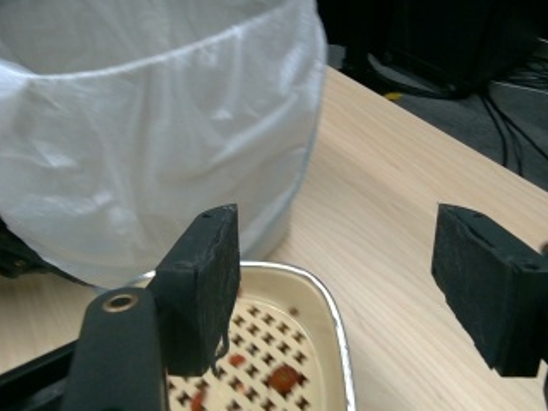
I need the actual distance from the bag at (139, 129) to pixel (238, 329), not the on-screen one.
a. 0.130 m
b. 0.192 m
c. 0.088 m
Answer: a
What's the distance to the bag at (139, 129) from the camera position?
a. 0.197 m
b. 0.097 m
Answer: a
distance from camera to pixel (415, 310)?
a. 0.189 m
b. 0.342 m
Answer: b
How far into the scene is pixel (369, 72), counting from the camera?
a. 0.936 m
b. 1.839 m
Answer: b
Please estimate how far pixel (233, 153) lies from pixel (422, 95).
a. 0.973 m
b. 1.765 m
Answer: b
From where this photo was taken, how far away is pixel (185, 309)?
a. 0.125 m
b. 0.071 m
Answer: b
Tell me: pixel (233, 153) or pixel (422, 95), which is nearer the camera?
a. pixel (422, 95)
b. pixel (233, 153)
Answer: b
